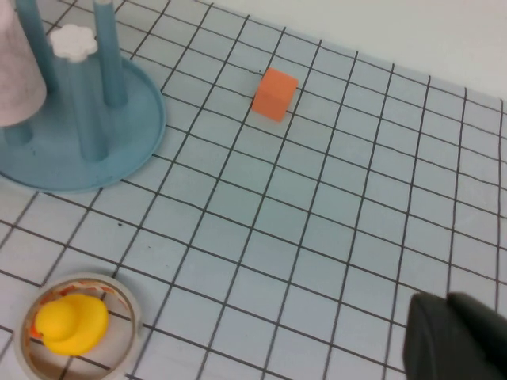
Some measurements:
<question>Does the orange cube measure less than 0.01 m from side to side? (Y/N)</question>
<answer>N</answer>
